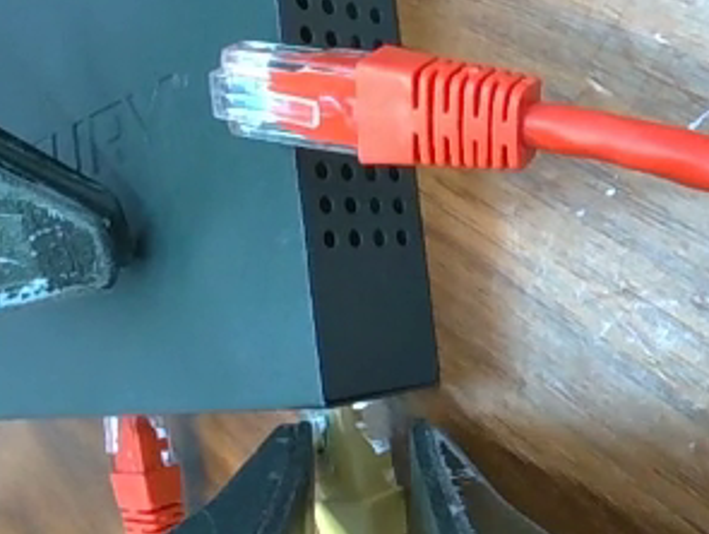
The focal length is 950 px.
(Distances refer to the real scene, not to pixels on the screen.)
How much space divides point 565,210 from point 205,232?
56 mm

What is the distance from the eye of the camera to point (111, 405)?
17.5 centimetres

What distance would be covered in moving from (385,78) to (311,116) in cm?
1.2

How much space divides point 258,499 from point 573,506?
50 millimetres

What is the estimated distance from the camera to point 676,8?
119 mm

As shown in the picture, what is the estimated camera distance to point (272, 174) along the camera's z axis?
13.8 cm

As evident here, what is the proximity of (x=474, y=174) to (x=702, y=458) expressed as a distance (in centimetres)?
5.3

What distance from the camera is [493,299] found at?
0.463 feet

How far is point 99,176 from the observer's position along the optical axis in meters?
0.173

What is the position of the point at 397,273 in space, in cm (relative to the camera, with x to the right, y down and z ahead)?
(0.7, 0.1, 14.5)

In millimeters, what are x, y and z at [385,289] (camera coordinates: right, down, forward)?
(5, 4, 143)

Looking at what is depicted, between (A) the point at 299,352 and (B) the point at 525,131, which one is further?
(A) the point at 299,352

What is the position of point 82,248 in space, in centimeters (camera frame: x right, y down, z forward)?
(-4.4, -0.3, 15.5)

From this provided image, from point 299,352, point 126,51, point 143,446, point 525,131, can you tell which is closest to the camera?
point 525,131

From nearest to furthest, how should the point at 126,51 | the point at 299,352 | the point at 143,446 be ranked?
the point at 299,352
the point at 126,51
the point at 143,446

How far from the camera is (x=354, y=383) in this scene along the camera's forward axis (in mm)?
136

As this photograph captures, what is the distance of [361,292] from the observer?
14.0 cm

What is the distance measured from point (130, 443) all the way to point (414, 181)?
0.268 ft

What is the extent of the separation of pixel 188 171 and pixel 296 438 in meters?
0.048

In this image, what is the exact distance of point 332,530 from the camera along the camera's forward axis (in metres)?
0.144

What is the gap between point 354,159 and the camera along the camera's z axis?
14.2 cm

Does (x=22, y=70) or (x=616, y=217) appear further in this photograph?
(x=22, y=70)

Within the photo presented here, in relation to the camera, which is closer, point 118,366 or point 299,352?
point 299,352
